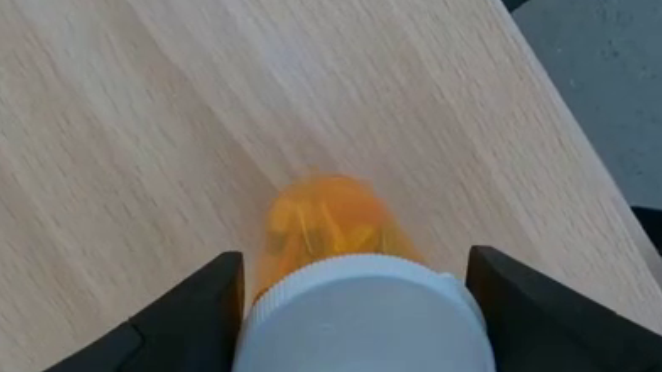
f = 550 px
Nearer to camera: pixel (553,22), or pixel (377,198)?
pixel (377,198)

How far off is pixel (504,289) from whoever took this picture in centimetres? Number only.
9.0

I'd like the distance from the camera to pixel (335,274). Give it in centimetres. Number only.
8.0

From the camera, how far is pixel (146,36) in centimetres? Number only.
14.8

